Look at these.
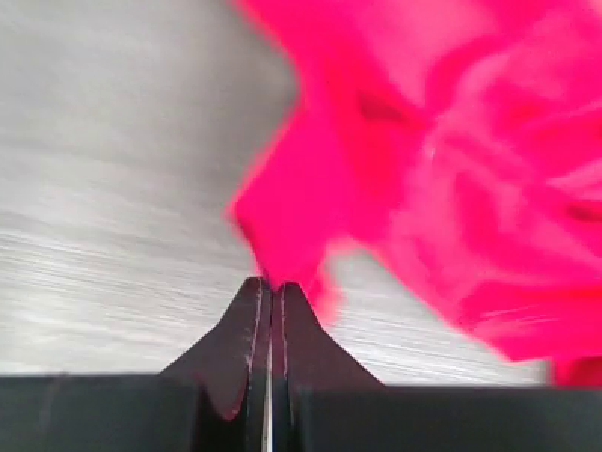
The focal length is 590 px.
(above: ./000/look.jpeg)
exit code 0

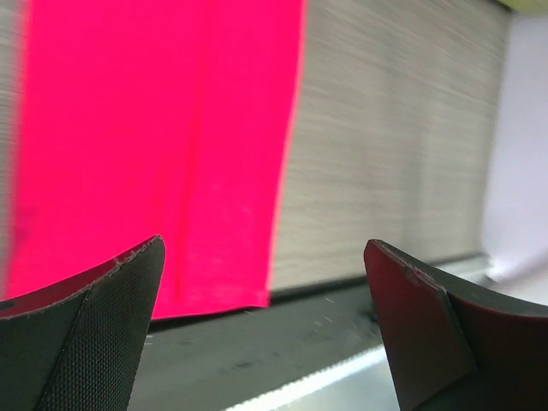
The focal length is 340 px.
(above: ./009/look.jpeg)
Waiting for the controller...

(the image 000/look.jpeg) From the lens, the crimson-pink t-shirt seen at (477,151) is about 273 millimeters away.
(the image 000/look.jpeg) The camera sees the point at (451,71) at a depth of 273 millimeters.
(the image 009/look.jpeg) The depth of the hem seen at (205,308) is 323 millimeters.
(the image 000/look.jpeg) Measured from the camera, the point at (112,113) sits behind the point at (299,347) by 184 millimeters.
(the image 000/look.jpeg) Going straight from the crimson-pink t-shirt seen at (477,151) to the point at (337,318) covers 106 millimeters.
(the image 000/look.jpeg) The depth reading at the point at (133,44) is 282 millimeters.
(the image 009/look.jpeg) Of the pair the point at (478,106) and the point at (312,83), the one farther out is the point at (478,106).
